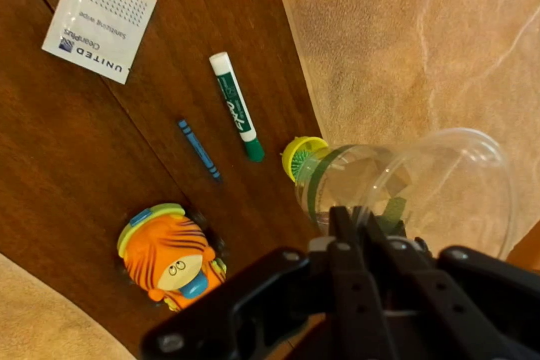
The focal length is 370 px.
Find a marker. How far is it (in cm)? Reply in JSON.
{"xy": [220, 60], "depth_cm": 35.0}
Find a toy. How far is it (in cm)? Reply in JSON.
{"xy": [175, 268], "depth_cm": 34.1}
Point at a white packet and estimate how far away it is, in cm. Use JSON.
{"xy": [97, 26], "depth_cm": 30.3}
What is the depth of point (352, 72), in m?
0.45
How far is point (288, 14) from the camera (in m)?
0.38
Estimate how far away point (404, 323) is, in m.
0.09
